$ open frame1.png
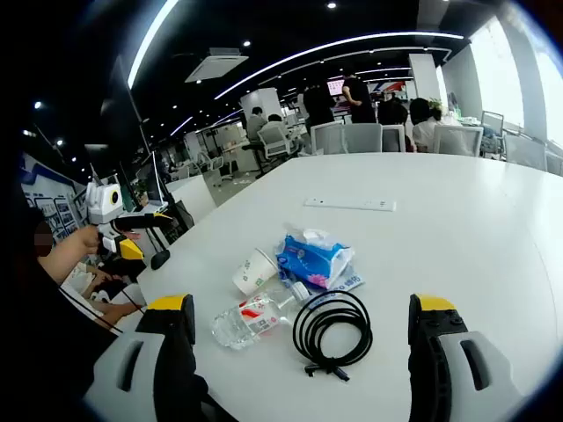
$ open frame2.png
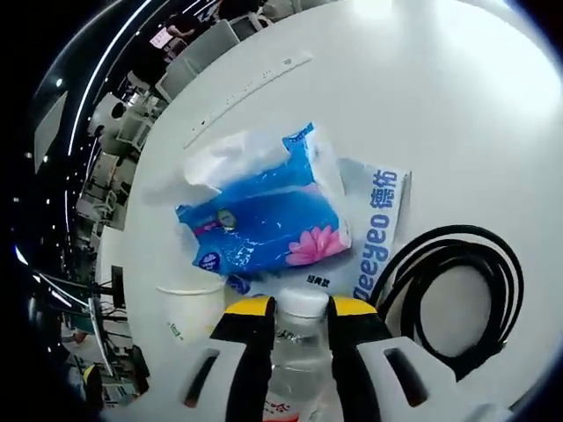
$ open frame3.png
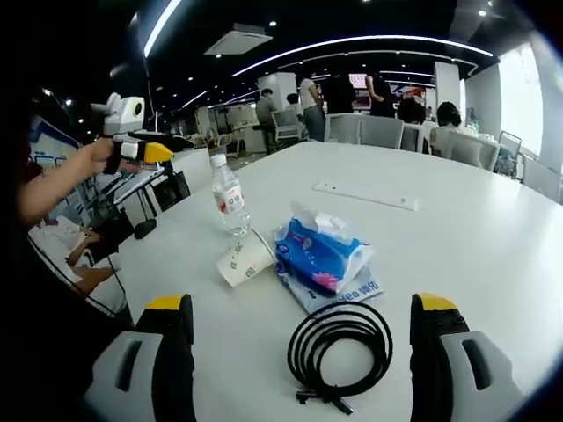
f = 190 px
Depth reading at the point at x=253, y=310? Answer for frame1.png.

10.1 inches

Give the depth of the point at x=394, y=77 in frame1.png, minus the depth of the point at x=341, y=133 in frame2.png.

135.8 inches

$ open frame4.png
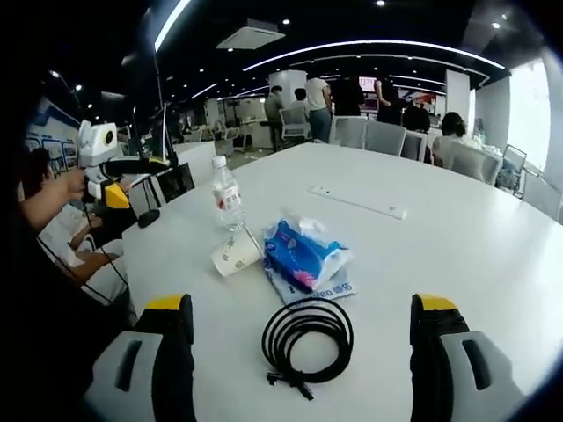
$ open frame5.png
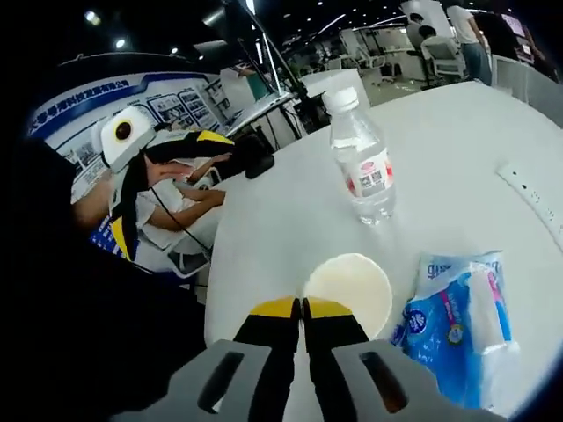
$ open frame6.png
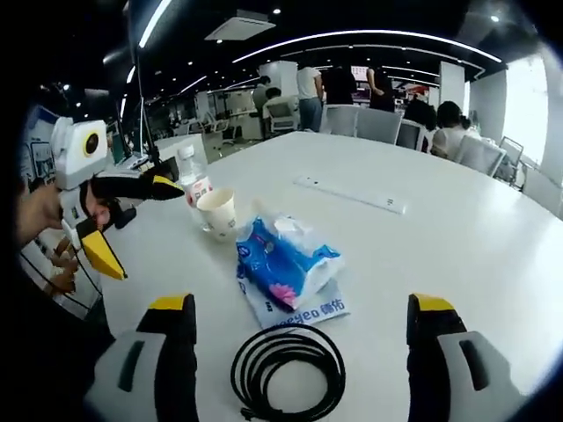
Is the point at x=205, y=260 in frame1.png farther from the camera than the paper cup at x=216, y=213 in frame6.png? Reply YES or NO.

YES

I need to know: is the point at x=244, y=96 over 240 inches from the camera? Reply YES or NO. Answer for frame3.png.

NO

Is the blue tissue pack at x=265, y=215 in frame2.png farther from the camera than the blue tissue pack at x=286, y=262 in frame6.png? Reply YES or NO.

NO

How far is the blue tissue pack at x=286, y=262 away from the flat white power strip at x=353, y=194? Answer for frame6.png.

11.4 inches

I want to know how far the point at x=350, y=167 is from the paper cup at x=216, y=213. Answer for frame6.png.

17.9 inches

